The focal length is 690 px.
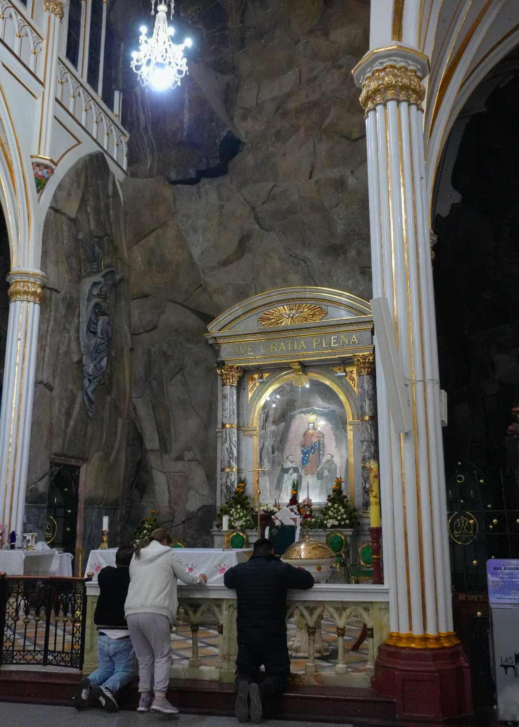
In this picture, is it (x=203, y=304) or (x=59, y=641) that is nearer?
(x=59, y=641)

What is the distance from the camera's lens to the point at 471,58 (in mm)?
9109

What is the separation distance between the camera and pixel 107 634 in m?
5.54

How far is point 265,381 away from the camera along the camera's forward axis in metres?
14.4

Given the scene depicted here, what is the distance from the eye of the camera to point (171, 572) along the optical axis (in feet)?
17.5

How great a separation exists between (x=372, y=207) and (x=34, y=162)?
7924mm

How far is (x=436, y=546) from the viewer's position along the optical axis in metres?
5.41

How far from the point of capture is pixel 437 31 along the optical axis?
805 centimetres

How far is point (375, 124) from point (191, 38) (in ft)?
36.9

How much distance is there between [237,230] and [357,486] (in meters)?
6.24

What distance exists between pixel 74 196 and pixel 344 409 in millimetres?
6794

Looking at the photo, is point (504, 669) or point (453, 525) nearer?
point (504, 669)

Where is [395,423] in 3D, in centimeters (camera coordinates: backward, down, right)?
(-555, 49, 110)

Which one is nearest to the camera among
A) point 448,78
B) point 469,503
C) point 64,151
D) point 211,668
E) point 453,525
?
point 211,668

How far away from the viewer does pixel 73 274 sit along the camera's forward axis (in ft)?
43.3

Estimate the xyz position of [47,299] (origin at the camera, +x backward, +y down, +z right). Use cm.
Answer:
(-1238, -115, -383)

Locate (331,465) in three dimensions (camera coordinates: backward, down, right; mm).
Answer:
(-13688, 2029, 1443)

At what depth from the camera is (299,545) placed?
662 centimetres

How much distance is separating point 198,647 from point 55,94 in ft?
33.9

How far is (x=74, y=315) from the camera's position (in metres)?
13.1

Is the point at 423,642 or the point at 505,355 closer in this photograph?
the point at 423,642

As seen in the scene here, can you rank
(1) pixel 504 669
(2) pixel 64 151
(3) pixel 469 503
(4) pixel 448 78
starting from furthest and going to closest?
(2) pixel 64 151 > (3) pixel 469 503 > (4) pixel 448 78 > (1) pixel 504 669

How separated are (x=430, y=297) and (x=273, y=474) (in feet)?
28.2
